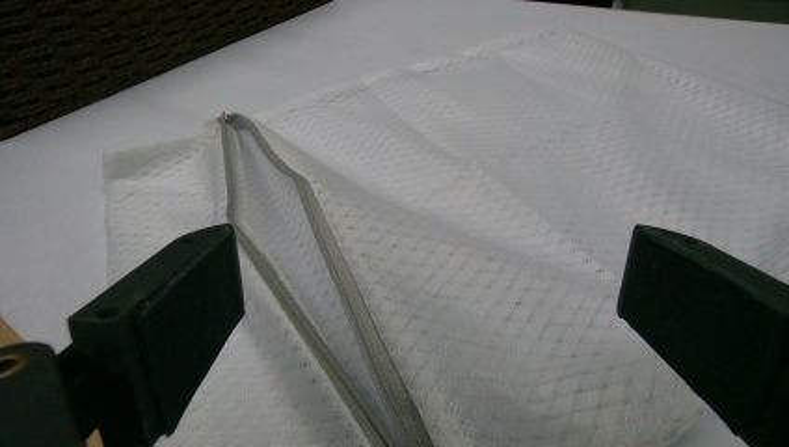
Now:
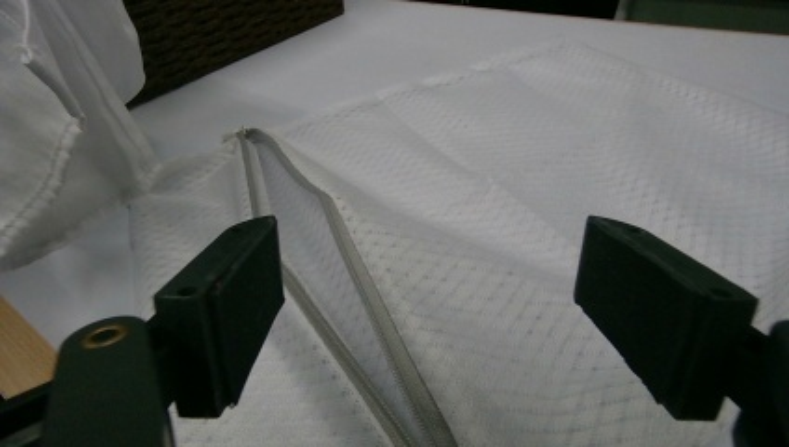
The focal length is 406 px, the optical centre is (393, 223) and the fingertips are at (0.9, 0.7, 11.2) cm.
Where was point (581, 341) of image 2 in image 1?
[561, 328]
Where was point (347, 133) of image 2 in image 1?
[331, 118]
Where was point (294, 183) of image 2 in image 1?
[274, 168]
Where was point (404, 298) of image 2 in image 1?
[379, 283]
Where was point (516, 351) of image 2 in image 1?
[493, 337]
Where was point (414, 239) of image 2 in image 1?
[393, 223]
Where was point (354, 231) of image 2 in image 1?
[330, 215]
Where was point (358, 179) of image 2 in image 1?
[340, 165]
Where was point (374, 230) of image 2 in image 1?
[351, 213]
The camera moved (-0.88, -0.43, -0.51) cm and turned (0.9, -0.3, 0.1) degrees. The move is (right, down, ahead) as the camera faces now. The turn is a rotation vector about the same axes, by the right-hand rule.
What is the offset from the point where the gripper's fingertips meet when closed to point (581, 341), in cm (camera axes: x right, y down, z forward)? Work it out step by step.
Match in image 1: (561, 328)
Lens distortion: small
With the camera's turn undone = (561, 328) rotated by (-0.9, 0.3, -0.1) degrees = (564, 335)
Parallax in x = 564 − 581 = -17 px
Pixels from centre = 564 − 393 = 171 px
Depth = (focal length × move right − pixels from centre × move ahead) / parallax = (406 × (-0.88) − 171 × (-0.51)) / (-17) = (-357.28 − (-87.21)) / (-17) = -270.07 / (-17) = 15.9 cm
Right of the camera = (x − centre x) × depth / focal length = (581 − 393) × 15.9 / 406 = 7.4 cm
Down from the camera = (y − centre y) × depth / focal length = (341 − 223) × 15.9 / 406 = 4.6 cm
Offset = (right, down, depth) − fingertips = (7.4, 4.6, 15.9) − (0.9, 0.7, 11.2) = (6.5, 3.9, 4.7) cm
If I closed now, would that point be between the fingertips? no
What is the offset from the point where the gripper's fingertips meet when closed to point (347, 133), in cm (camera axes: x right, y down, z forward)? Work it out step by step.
Match in image 1: (331, 118)
Lens distortion: small
With the camera's turn undone = (331, 118) rotated by (-0.9, 0.3, -0.1) degrees = (333, 125)
Parallax in x = 333 − 347 = -14 px
Pixels from centre = 333 − 393 = -60 px
Depth = (focal length × move right − pixels from centre × move ahead) / parallax = (406 × (-0.88) − (-60) × (-0.51)) / (-14) = (-357.28 − 30.6) / (-14) = -387.88 / (-14) = 27.7 cm
Right of the camera = (x − centre x) × depth / focal length = (347 − 393) × 27.7 / 406 = -3.1 cm
Down from the camera = (y − centre y) × depth / focal length = (133 − 223) × 27.7 / 406 = -6.1 cm
Offset = (right, down, depth) − fingertips = (-3.1, -6.1, 27.7) − (0.9, 0.7, 11.2) = (-4.0, -6.8, 16.5) cm
If I closed now, would that point be between the fingertips? no
